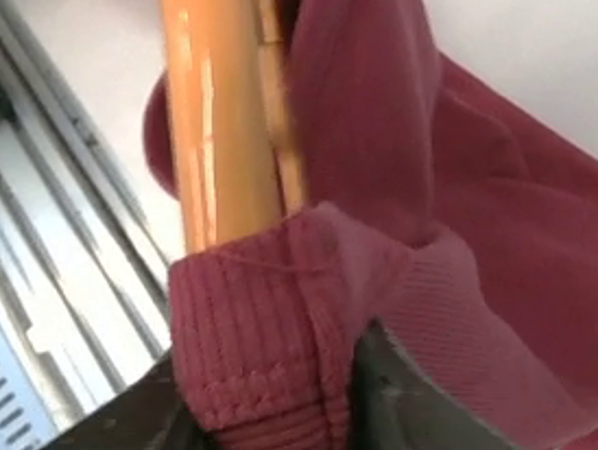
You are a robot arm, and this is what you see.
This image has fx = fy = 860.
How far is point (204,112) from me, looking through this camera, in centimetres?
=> 10.1 centimetres
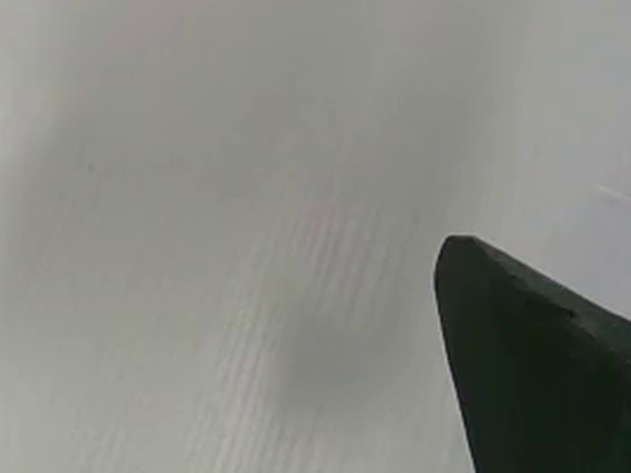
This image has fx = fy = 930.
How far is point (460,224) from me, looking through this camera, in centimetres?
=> 31.1 centimetres
